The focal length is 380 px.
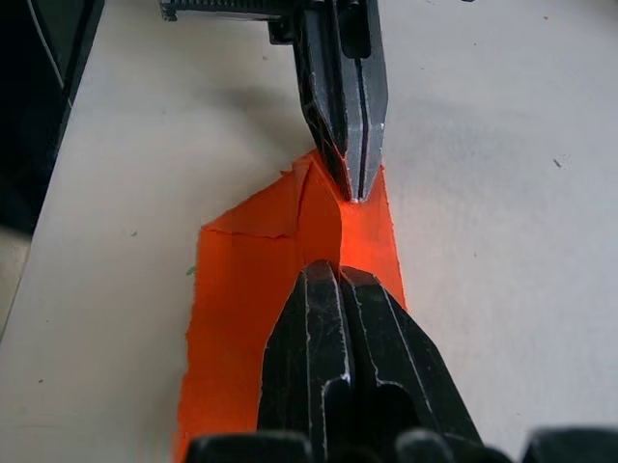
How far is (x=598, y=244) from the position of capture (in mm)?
168

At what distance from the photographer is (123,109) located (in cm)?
15.7

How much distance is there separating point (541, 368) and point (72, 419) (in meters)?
0.147

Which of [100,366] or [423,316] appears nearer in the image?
[100,366]

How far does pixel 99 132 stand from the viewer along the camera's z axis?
14.9 centimetres

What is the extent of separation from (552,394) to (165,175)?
0.522ft

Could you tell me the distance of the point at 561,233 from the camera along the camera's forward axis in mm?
167

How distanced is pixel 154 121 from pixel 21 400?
0.108 meters

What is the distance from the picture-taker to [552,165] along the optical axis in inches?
7.47

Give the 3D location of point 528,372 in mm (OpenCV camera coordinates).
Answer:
(76, 50, 129)

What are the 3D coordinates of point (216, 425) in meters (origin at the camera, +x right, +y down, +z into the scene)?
(-0.026, 0.055, 0.105)

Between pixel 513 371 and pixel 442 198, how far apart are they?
0.073 meters

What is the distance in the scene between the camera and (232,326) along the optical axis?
12.0 centimetres

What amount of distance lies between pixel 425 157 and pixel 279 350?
13.6cm

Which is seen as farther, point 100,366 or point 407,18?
point 407,18

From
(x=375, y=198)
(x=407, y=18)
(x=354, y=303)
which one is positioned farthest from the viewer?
(x=407, y=18)

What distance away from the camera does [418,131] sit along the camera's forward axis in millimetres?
184

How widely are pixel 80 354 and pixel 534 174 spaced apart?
0.663ft

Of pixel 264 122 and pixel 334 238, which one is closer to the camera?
pixel 334 238

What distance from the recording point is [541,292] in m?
0.149

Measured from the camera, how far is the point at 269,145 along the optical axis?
158 mm

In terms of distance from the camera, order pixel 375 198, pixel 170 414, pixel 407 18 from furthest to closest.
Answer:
pixel 407 18, pixel 375 198, pixel 170 414

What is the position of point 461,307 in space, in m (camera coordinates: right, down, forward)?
(0.056, 0.029, 0.138)
